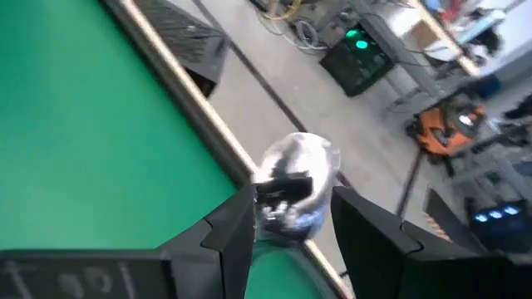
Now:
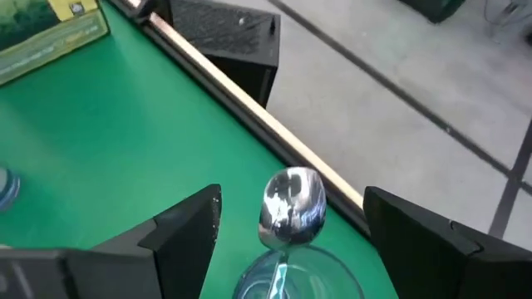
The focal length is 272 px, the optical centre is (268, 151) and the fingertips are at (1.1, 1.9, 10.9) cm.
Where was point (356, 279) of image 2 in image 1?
out of view
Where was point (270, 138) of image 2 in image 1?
[212, 133]
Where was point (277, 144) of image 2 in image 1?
[219, 142]
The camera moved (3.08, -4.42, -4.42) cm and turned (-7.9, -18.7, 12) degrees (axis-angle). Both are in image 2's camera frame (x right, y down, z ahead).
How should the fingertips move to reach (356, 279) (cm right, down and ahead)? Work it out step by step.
Match in image 1: out of view, so can't triangulate
Depth ≈ 32.2 cm
Right of the camera ≈ 10.5 cm
Down from the camera ≈ 15.3 cm
Offset = (right, down, depth) - fingertips = (10.5, 15.3, 32.2) - (1.1, 1.9, 10.9) = (9.4, 13.4, 21.3) cm
Is that point where the fingertips would close? no
